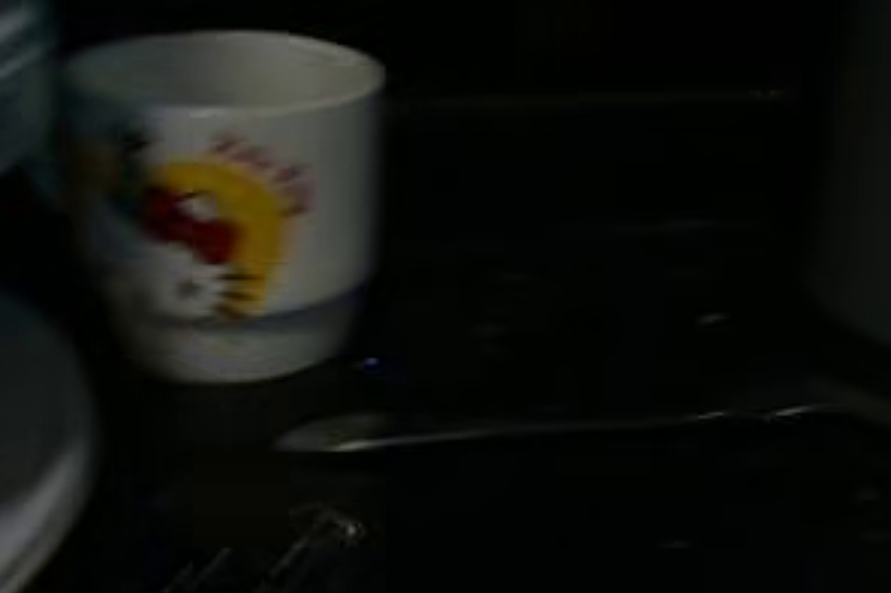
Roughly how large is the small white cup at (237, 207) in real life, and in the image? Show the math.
Real size ≈ 7.7 cm
Edges: (76, 207), (374, 207)
Apparent size = 374 - 76 = 298 px
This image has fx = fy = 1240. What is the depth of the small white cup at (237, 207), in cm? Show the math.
Depth = focal length × real size / apparent size = 1240 × 7.7 / 298 = 32.0 cm
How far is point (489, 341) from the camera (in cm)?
38.1
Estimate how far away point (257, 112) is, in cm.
30.5
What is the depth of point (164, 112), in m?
0.30
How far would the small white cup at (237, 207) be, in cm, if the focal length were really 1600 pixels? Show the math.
Depth = focal length × real size / apparent size = 1600 × 7.7 / 298 = 41.3 cm
